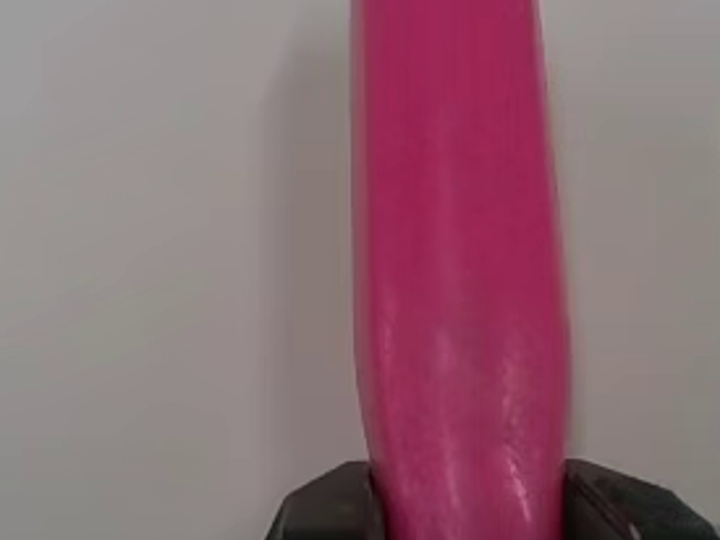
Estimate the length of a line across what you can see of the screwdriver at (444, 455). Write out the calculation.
Physical span ~ 1.6 cm
Opposite edges: (370, 460), (561, 449)
Span in the image = sqrt((561 - 370)**2 + (460 - 449)**2) = 191 px
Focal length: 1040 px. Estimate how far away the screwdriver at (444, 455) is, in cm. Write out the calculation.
Distance from the camera = focal length * physical span / span in the image = 1040 * 1.6 / 191 = 8.7 cm
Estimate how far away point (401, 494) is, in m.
0.087
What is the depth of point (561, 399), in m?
0.091
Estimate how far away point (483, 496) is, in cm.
8.5
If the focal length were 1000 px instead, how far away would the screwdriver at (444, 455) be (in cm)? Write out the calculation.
Distance from the camera = focal length * physical span / span in the image = 1000 * 1.6 / 191 = 8.4 cm
